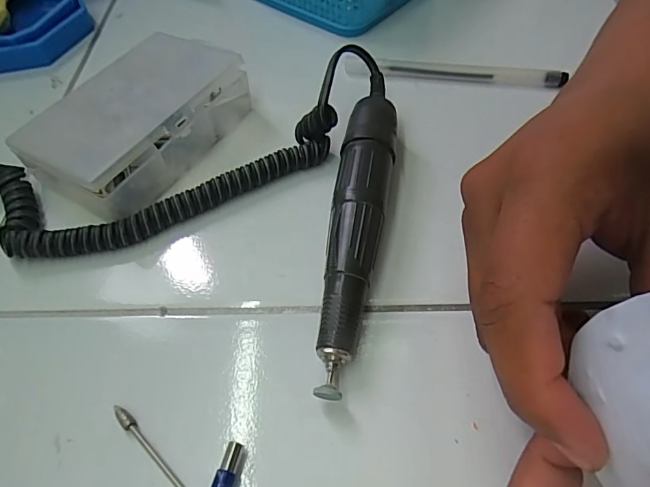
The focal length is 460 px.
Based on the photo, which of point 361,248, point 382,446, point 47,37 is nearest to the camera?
point 382,446

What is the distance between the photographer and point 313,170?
10.19 inches

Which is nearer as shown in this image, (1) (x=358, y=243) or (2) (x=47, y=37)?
(1) (x=358, y=243)

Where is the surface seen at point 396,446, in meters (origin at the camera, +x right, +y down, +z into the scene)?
(0.028, 0.079, 0.178)

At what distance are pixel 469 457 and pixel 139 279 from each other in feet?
0.546

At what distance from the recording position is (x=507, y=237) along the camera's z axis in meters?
0.124

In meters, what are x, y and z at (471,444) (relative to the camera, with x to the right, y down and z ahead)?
(0.057, 0.078, 0.177)

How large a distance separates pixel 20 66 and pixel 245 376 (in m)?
0.283

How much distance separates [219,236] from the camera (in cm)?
23.5

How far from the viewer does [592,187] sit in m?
0.121

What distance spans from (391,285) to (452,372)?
48 millimetres

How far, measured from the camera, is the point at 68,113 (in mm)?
244

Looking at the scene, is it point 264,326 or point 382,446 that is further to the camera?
point 264,326

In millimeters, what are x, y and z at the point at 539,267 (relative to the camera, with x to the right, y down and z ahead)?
(54, 6, 115)

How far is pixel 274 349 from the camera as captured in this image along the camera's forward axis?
0.658 ft

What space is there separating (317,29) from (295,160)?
0.145 m

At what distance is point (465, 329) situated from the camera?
0.203 m

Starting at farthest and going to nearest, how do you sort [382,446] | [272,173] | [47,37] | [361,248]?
[47,37] > [272,173] > [361,248] > [382,446]

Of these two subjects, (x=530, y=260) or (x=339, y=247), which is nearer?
(x=530, y=260)

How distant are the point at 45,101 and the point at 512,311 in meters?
0.321

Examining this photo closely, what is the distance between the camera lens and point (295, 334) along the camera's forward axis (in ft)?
0.671

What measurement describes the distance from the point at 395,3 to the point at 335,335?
0.903 feet

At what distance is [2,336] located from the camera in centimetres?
20.6
